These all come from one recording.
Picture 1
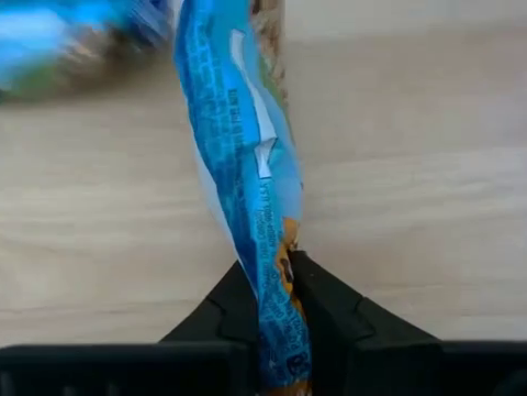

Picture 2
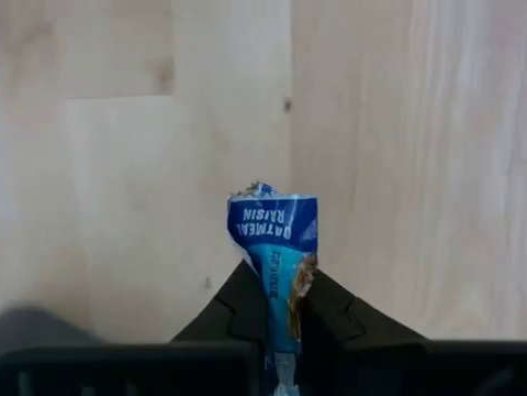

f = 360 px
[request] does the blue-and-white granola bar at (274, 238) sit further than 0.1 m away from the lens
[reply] no
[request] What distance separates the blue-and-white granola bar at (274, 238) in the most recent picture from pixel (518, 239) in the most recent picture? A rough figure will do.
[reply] 0.14 m
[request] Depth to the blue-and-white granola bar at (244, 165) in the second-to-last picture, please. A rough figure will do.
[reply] 0.08 m
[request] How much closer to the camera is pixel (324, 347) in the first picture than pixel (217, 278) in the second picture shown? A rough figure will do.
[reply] 0.09 m
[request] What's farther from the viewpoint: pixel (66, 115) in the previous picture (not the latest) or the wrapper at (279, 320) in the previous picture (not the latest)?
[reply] pixel (66, 115) in the previous picture (not the latest)
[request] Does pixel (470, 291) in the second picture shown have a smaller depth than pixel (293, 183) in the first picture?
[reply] no
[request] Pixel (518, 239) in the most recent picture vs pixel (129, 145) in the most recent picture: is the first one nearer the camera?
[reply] no
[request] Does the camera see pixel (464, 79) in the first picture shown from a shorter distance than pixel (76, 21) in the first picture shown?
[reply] no
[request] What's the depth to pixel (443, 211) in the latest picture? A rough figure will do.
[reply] 0.16 m
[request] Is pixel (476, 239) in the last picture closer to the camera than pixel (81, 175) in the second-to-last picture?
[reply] no
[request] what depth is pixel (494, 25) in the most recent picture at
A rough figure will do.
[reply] 0.15 m
